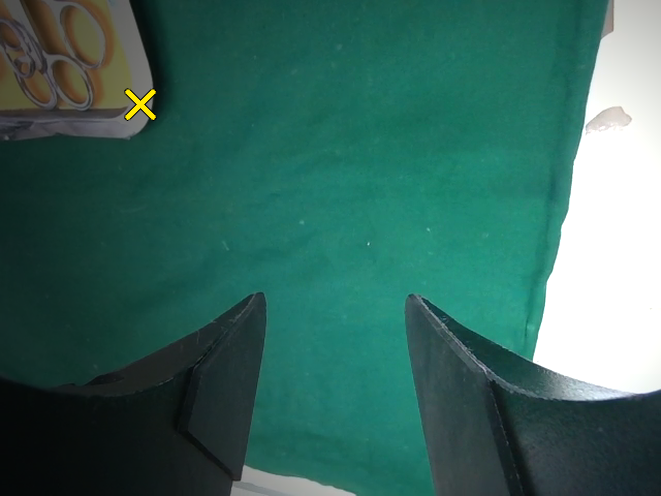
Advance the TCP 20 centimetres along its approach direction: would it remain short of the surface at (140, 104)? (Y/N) N.
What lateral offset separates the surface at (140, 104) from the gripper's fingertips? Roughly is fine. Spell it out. Left ten centimetres.
